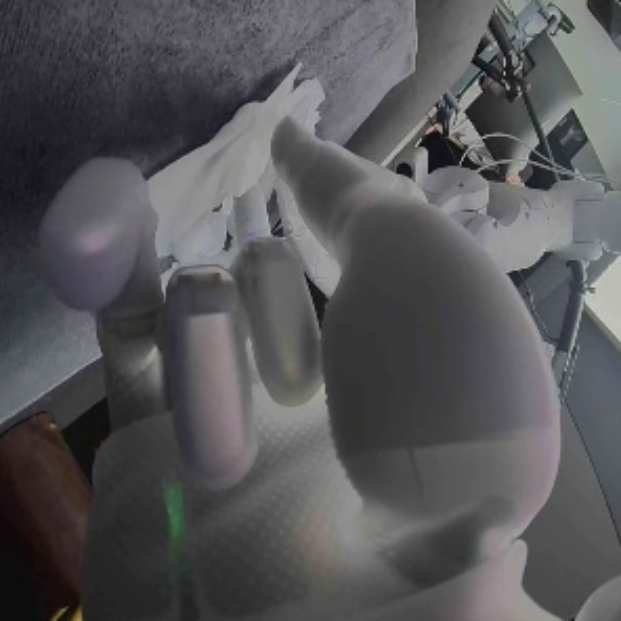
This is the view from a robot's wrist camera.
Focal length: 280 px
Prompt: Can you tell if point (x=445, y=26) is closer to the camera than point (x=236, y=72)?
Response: Nope

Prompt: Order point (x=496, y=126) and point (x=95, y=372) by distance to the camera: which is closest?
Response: Point (x=95, y=372)

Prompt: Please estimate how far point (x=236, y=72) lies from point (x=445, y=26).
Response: 23.2 centimeters

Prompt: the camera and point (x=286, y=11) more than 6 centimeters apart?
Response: Yep

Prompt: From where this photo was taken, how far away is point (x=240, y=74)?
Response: 9.2 centimeters

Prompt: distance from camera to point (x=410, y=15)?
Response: 13.3 centimeters

